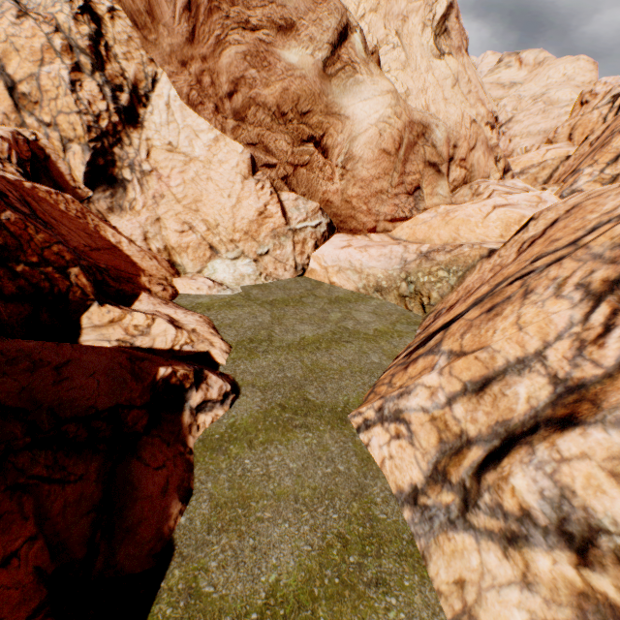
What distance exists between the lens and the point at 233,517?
5180 mm

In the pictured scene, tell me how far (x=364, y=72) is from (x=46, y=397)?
17.9 m

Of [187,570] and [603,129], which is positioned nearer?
[187,570]

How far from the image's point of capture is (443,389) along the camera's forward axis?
19.5ft

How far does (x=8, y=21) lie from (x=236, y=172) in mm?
9756

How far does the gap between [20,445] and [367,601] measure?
5.78 meters

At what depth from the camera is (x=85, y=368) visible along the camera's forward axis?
596 centimetres

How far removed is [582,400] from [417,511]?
129 inches

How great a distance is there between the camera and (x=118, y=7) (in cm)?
1364

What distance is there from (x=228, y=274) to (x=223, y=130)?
750cm

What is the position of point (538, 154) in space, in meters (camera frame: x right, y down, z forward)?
(27.39, -18.67, 37.22)

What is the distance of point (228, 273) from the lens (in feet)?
45.1

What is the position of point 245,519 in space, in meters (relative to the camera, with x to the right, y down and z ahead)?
(-1.08, 3.50, 5.18)

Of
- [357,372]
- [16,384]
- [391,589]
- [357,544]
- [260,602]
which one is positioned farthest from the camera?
[357,372]

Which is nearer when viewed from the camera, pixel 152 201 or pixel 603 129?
pixel 152 201

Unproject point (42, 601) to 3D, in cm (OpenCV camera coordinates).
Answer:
(-334, 363, 386)

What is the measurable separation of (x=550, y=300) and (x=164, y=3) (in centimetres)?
1875

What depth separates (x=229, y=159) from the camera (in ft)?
49.9

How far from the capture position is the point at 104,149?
13.4 metres

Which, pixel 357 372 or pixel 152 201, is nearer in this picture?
pixel 357 372

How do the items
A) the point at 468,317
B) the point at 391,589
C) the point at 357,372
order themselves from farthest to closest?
the point at 357,372, the point at 468,317, the point at 391,589

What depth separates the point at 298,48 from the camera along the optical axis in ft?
47.2

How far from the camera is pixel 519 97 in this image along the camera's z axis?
4881 centimetres
